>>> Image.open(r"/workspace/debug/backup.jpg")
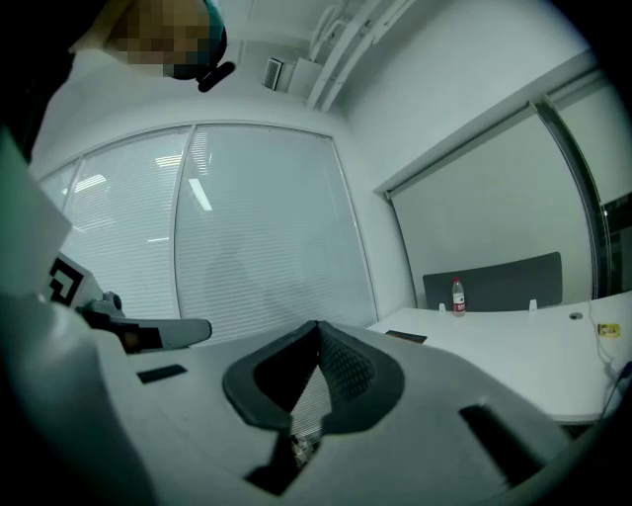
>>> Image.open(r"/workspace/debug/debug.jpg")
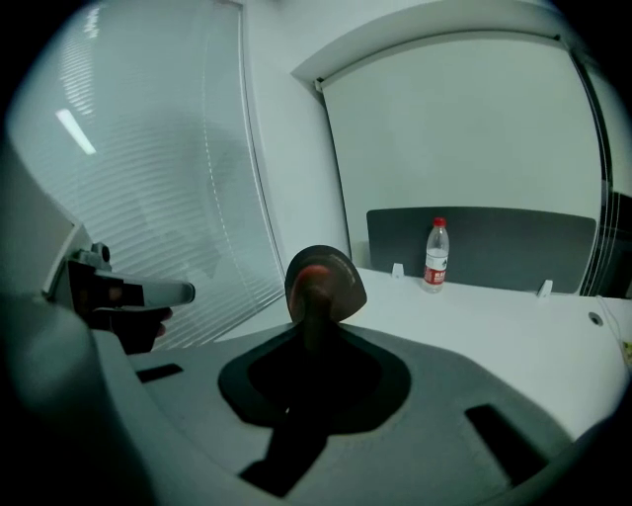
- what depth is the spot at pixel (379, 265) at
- 21.5 in
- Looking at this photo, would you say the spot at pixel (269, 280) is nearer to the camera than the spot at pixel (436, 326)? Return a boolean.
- false
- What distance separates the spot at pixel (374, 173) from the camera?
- 23.3 in
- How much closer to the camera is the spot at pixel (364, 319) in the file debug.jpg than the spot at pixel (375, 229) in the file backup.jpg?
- 29.8 in
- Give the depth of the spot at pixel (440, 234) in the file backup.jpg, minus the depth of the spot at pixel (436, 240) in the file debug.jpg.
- 20.0 in
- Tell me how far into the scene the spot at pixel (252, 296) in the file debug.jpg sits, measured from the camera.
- 20.2 in
